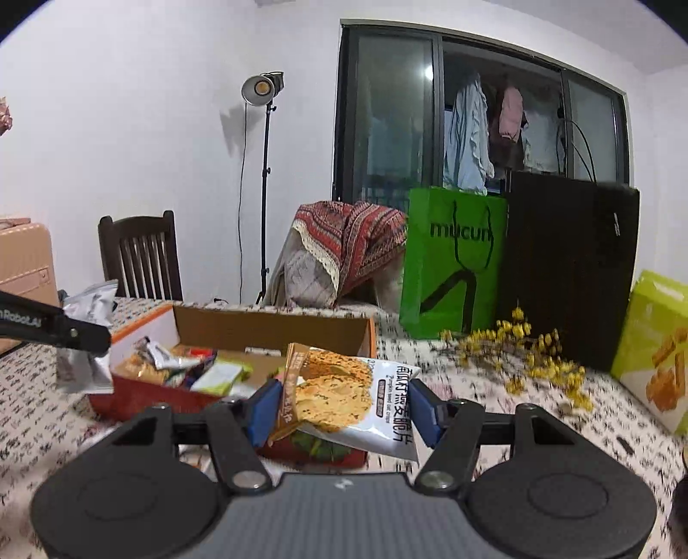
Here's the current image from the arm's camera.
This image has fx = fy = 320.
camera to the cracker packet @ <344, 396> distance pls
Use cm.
13.6
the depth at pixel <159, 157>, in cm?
102.2
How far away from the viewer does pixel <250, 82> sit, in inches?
51.6
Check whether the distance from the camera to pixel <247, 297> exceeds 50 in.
Yes.
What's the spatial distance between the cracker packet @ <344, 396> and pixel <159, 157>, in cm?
133.2
